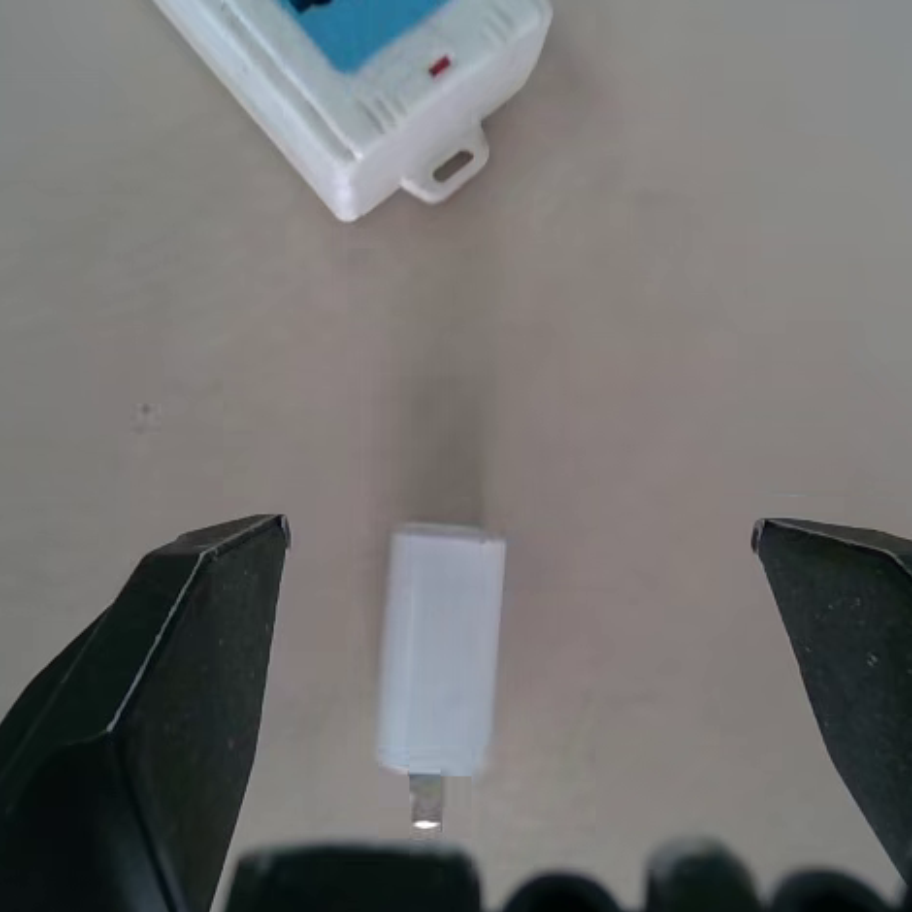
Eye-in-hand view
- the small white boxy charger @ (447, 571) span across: 23 millimetres
